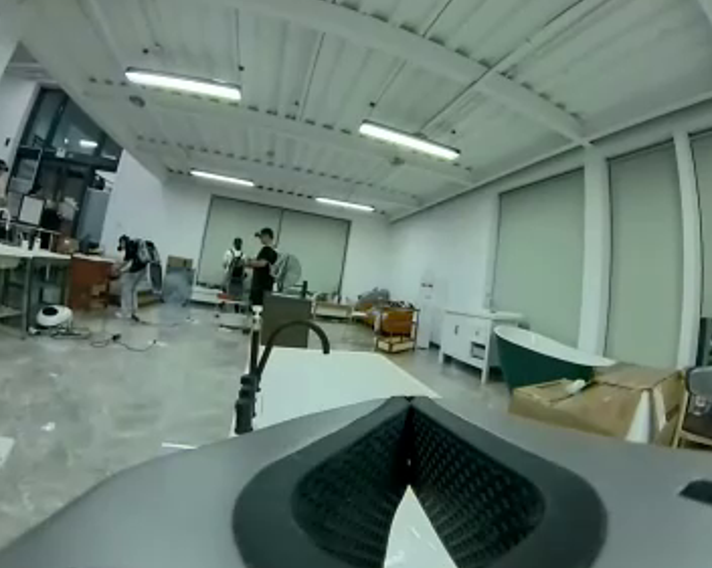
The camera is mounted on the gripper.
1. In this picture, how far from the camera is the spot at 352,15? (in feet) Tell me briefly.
Close to 5.7 feet.
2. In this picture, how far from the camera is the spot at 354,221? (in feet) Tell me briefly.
Close to 18.7 feet.
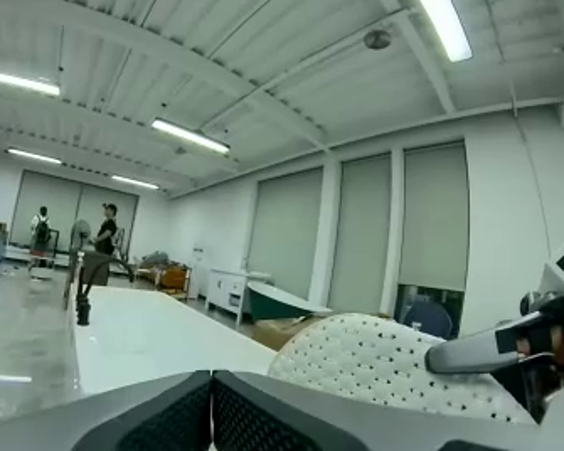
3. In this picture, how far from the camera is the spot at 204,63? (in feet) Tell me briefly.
Close to 7.6 feet.
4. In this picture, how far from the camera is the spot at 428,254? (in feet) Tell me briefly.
Close to 9.6 feet.
